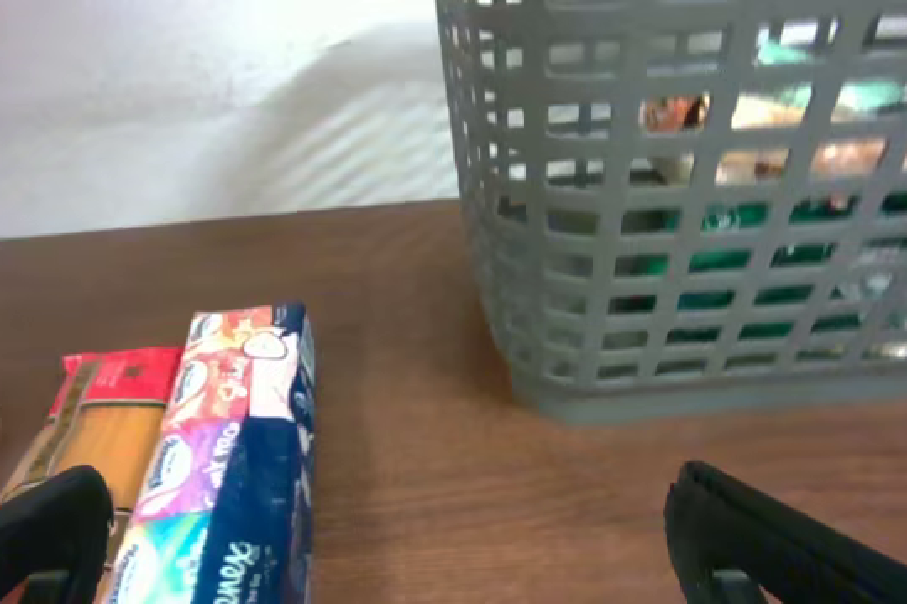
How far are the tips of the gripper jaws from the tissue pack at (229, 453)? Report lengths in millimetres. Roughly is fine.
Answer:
181 mm
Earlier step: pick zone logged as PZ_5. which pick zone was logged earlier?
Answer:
The logged pick zone was PZ_5.
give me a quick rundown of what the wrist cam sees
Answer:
A brown wooden surface with a grey perforated basket at the upper right, holding some items that show through the holes. At the lower left are a colourful packet with dark blue on it and an orange-brown packet with a red end. Black gripper fingers show at both lower edges, and the background is white.
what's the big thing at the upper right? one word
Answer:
Basket
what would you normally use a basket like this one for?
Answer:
It's used for holding and storing items.
